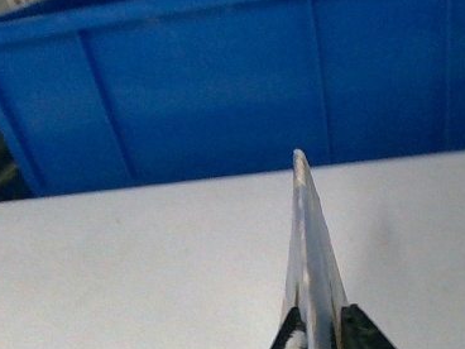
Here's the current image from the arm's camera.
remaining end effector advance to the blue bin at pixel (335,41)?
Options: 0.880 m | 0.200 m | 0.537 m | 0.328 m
0.328 m
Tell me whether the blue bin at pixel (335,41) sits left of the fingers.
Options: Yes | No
No
